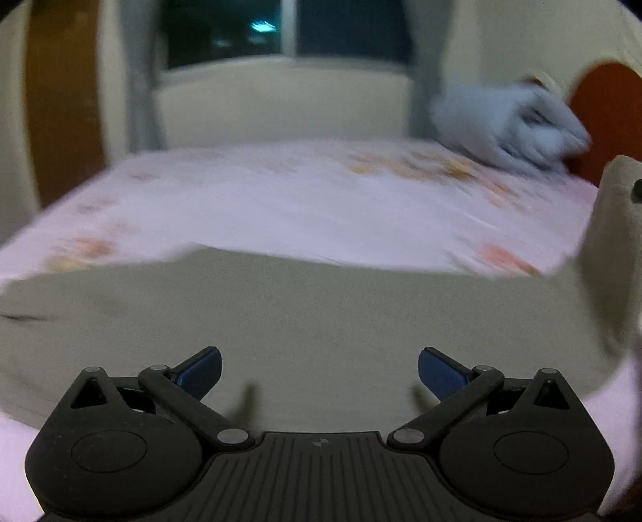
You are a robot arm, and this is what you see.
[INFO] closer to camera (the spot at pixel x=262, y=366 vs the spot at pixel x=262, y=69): the spot at pixel x=262, y=366
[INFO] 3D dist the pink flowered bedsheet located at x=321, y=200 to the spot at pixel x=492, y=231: 308 millimetres
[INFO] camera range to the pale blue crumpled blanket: 751 millimetres
